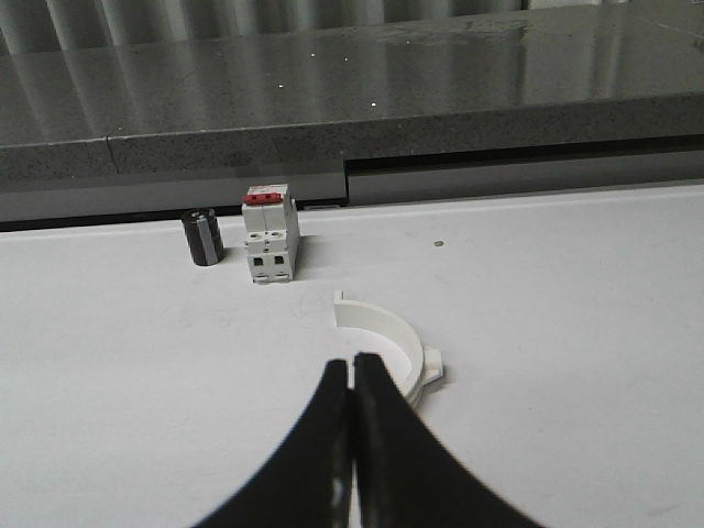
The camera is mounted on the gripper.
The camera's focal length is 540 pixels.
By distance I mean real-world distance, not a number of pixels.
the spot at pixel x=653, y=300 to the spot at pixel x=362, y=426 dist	14.9 in
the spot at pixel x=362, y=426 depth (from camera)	3.5 in
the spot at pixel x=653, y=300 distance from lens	15.6 in
